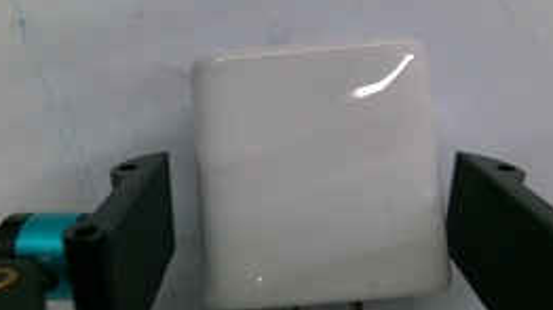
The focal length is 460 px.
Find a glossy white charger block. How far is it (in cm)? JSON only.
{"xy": [321, 180], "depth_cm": 8.6}
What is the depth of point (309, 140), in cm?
8.7
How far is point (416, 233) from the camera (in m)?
0.084
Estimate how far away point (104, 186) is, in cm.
11.2
